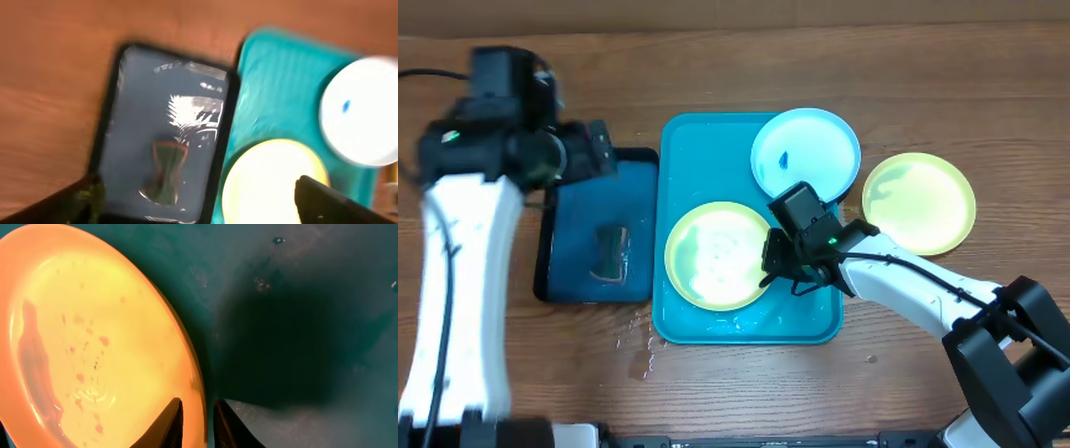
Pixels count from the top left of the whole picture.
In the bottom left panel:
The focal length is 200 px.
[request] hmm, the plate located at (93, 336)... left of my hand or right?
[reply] Left
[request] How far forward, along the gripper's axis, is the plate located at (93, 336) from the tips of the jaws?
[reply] 4.2 cm
